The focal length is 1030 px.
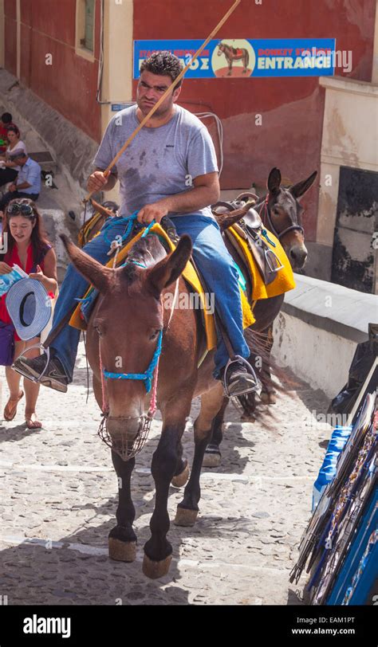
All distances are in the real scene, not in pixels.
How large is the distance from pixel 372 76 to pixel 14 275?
12.1 meters

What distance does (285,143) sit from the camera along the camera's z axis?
19203 mm

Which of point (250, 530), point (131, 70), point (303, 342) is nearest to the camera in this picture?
point (250, 530)

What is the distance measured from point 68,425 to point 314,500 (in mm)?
3469

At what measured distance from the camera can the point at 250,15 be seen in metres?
18.4

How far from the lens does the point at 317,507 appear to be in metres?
6.10

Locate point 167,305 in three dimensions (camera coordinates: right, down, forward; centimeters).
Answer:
(-13, -10, 601)

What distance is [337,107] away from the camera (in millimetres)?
19062

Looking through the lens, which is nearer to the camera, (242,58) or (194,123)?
(194,123)

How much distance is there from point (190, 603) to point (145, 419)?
1.15 m

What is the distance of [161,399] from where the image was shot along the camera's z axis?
21.0 ft

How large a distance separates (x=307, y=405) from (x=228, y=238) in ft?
8.95

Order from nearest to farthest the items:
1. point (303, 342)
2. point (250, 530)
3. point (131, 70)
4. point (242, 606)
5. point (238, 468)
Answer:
point (242, 606)
point (250, 530)
point (238, 468)
point (303, 342)
point (131, 70)

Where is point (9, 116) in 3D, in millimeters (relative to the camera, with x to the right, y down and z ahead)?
(-3432, -3967, 19750)

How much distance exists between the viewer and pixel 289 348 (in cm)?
1176

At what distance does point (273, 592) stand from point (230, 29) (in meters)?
14.0

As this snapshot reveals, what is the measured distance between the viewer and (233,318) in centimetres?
662

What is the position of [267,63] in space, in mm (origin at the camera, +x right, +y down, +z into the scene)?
(1429, -4738, 18750)

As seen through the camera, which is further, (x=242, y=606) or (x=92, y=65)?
(x=92, y=65)

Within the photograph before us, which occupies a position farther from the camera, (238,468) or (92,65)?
(92,65)

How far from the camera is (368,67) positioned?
1912cm

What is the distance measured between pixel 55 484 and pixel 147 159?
2.70 m

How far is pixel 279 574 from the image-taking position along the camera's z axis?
6324 mm
